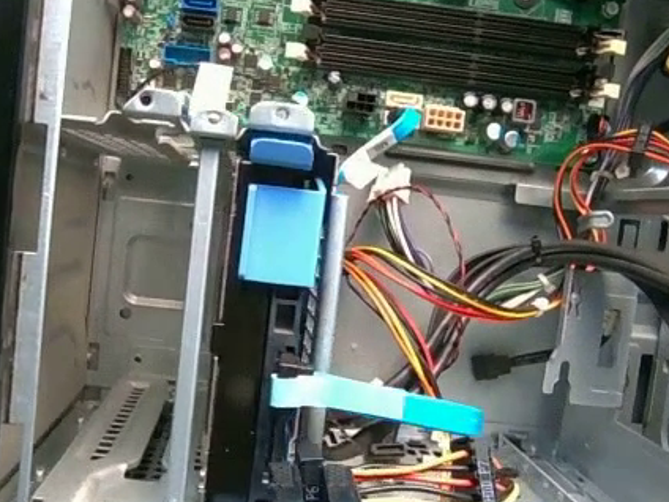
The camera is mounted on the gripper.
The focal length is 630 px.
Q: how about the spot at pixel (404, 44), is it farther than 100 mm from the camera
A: Yes
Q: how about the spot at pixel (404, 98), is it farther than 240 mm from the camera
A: Yes
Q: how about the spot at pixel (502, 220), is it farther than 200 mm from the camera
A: Yes
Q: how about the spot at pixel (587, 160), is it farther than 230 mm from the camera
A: Yes
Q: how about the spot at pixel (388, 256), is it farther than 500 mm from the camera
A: No
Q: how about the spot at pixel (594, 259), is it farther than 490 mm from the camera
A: No
